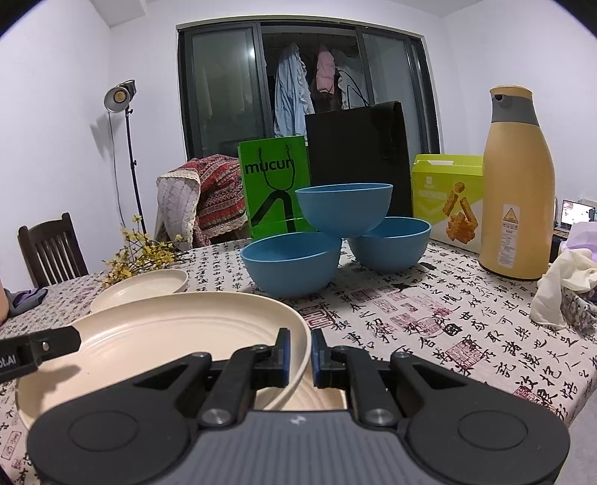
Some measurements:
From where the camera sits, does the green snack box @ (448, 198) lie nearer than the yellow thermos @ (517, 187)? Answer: No.
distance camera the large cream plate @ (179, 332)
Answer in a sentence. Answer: That's 7.5 in.
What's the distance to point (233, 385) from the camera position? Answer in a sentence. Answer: I'd say 2.7 in.
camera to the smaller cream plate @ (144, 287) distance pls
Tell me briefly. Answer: Depth: 19.4 in.
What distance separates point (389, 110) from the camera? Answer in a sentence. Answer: It's roughly 21.4 in from the lens.
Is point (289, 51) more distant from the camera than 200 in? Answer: No.
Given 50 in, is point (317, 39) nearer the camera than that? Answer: No.
